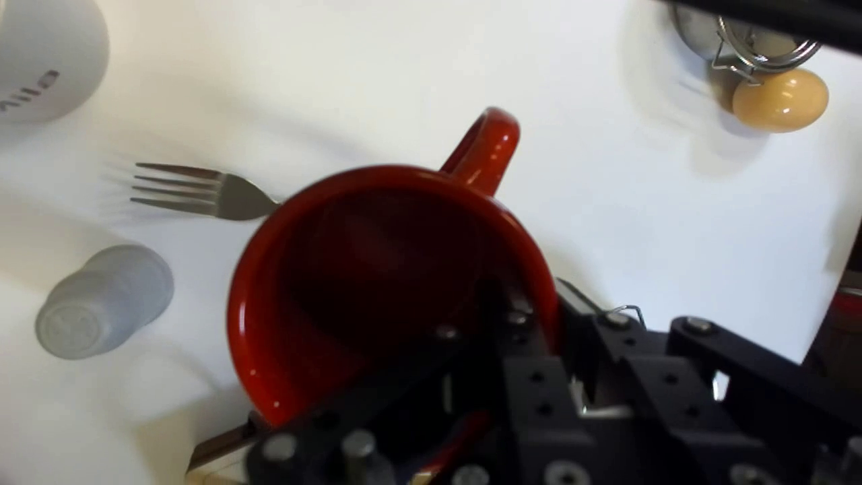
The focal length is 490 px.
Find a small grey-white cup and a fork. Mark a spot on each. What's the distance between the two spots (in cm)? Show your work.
Small grey-white cup: pixel (112, 297), depth: about 21.2 cm
Fork: pixel (217, 194), depth: about 27.2 cm
Gap in the image plane: about 5.4 cm
Depth gap = 27.2 - 21.2 = 6.0 cm
Distance = sqrt(gap in the image plane^2 + depth gap^2) = sqrt(5.4^2 + 6.0^2) = 8.1 cm
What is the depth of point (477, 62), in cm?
30.4
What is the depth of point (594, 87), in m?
0.327
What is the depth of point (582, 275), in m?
0.345
